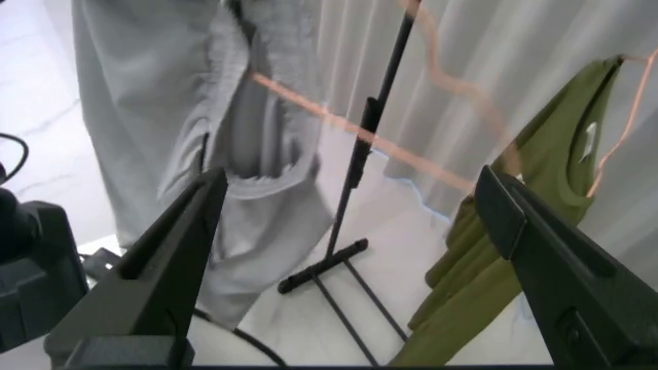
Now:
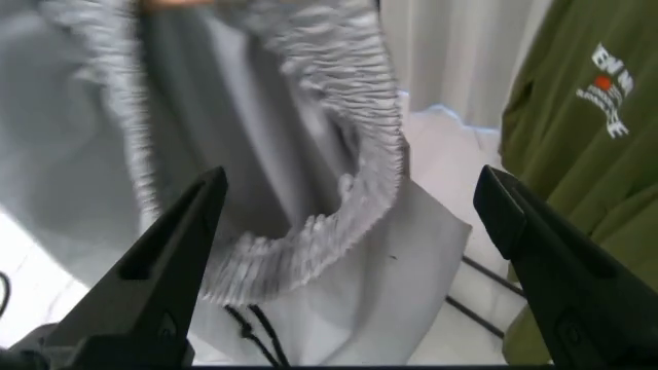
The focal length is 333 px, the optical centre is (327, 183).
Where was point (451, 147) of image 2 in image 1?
[406, 217]
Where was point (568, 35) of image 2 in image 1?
[504, 157]
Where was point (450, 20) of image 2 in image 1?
[442, 116]
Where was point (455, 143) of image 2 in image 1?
[411, 215]
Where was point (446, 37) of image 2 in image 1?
[434, 128]
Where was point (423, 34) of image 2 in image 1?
[417, 117]
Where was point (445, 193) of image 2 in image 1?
[386, 252]
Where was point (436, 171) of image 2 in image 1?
[386, 231]
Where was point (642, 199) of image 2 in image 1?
[502, 274]
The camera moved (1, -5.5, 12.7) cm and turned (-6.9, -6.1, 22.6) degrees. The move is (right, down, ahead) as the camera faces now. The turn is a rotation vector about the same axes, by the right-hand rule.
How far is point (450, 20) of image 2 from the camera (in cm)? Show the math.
In image 1: (442, 116)
Lens distortion: small
Without the rotation = (442, 116) rotated by (6.9, 6.1, -22.6) degrees = (442, 20)
Disparity in x = 442 - 450 = -8 px, too small to triangulate
Depth by eye ≈ 115.9 cm
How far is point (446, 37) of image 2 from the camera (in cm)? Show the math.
In image 1: (434, 128)
Lens distortion: small
Without the rotation = (434, 128) rotated by (6.9, 6.1, -22.6) degrees = (438, 36)
Disparity in x = 438 - 446 = -8 px, too small to triangulate
Depth by eye ≈ 121.7 cm
